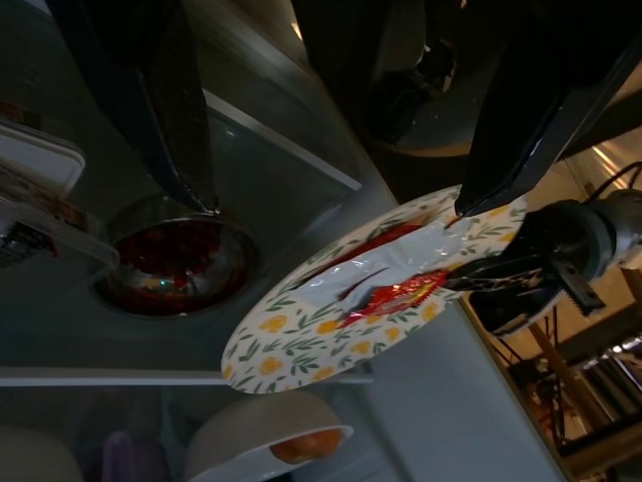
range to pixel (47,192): 31.4 cm
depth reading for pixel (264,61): 55.0 cm
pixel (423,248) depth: 22.0 cm
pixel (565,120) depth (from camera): 7.1 cm
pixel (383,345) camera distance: 32.6 cm
